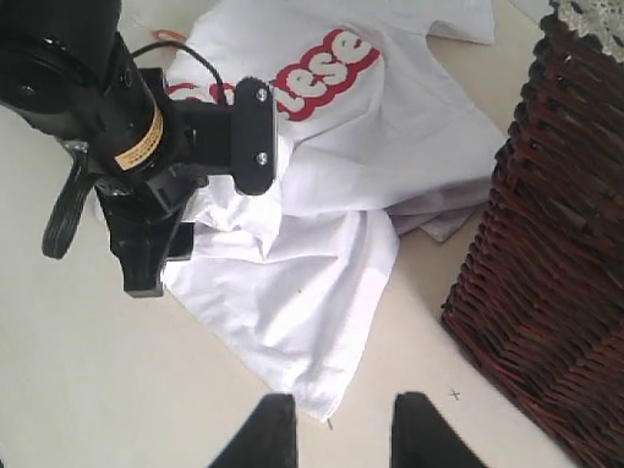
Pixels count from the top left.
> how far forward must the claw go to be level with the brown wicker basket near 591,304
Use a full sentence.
The along-axis distance from the fingertips to the brown wicker basket near 591,304 works out to 21.3 centimeters.
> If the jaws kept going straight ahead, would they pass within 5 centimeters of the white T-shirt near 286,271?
nope
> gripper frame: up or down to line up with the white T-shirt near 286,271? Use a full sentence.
In the gripper frame, the vertical direction toward the white T-shirt near 286,271 is down.
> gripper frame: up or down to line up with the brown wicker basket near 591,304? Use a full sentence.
For pointing at the brown wicker basket near 591,304, the required vertical shift in the gripper's frame is down.
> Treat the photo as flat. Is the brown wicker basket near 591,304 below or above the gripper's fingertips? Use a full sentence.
The brown wicker basket near 591,304 appears above the gripper's fingertips in the photo.
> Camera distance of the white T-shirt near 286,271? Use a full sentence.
Along the camera's viewing axis, the white T-shirt near 286,271 is 53.3 centimeters out.
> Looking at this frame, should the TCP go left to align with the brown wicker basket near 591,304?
nope
